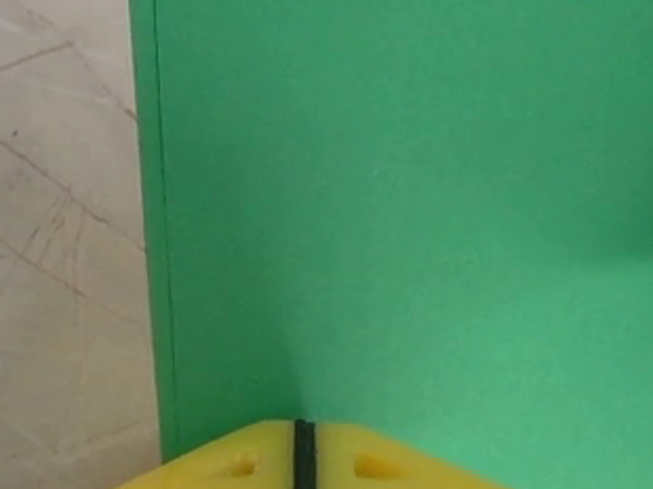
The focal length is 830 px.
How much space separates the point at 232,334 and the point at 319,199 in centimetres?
1.7

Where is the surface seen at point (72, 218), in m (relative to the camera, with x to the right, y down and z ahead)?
(-0.023, -0.002, 0.075)

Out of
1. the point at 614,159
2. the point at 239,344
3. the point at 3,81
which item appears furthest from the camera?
the point at 614,159

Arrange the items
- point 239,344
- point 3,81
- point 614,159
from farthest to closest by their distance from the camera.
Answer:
point 614,159 → point 239,344 → point 3,81

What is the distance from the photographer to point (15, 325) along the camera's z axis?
75mm

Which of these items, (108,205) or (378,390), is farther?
(378,390)

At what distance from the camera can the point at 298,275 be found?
0.09m

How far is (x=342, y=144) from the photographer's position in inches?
3.50

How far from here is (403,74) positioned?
9.0cm

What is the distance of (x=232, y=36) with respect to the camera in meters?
0.08

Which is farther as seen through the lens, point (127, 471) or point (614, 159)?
point (614, 159)

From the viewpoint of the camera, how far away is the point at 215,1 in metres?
0.08

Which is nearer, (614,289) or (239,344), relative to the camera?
(239,344)

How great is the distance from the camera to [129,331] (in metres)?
0.08

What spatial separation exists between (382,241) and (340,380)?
17 mm

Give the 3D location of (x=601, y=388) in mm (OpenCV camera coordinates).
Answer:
(42, 22, 129)

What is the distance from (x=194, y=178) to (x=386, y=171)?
2.4 cm

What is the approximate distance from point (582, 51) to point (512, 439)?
55 millimetres

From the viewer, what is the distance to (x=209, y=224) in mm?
83

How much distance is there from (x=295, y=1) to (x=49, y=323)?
3.9cm

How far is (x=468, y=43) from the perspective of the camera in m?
0.09

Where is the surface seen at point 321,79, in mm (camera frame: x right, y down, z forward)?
(-1, -17, 85)
